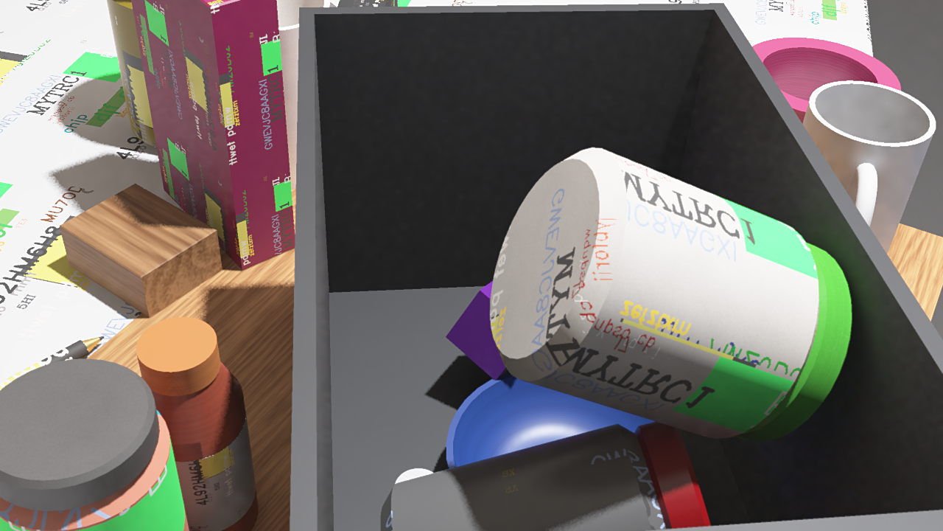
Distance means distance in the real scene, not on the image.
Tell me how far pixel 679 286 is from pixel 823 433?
11.4 centimetres

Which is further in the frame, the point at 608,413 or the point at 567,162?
the point at 608,413

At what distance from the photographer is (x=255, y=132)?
0.553m

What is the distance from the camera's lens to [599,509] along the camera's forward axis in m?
0.365

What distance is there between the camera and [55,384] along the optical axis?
1.205 feet

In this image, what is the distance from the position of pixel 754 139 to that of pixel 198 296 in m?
0.307

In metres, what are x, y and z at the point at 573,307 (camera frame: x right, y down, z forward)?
(0.031, 0.013, 0.327)

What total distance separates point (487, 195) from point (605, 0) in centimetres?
39.3

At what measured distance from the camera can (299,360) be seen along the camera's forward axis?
1.021 feet

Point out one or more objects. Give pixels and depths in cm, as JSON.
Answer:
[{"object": "block", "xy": [141, 248], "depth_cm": 56.6}, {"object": "jar", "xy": [667, 302], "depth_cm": 33.0}]

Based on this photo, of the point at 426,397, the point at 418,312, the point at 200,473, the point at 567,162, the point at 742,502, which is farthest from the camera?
the point at 418,312

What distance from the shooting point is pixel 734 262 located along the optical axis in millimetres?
342

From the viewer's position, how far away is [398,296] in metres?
0.586

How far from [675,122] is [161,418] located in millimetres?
294

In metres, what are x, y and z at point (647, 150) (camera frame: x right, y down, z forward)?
(0.091, -0.059, 0.548)

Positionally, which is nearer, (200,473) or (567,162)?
(567,162)

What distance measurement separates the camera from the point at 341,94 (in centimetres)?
50.6

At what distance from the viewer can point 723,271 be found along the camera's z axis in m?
0.338
